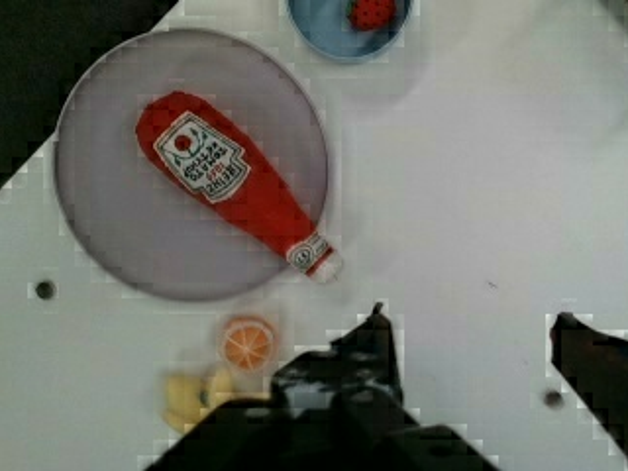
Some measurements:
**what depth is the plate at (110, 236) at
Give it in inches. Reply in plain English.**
Looks like 21.8 inches.

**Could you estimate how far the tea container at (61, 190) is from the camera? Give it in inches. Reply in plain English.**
I'd need a view that shows the tea container, and this one doesn't.

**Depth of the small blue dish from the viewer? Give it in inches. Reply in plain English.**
It's roughly 21.4 inches from the lens.

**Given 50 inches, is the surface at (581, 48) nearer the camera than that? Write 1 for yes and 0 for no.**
1

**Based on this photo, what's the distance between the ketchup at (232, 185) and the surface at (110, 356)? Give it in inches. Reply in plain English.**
Looks like 7.7 inches.

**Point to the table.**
(503, 197)

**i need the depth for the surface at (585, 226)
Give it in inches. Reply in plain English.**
It's 20.9 inches away.

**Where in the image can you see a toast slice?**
I don't see a toast slice.

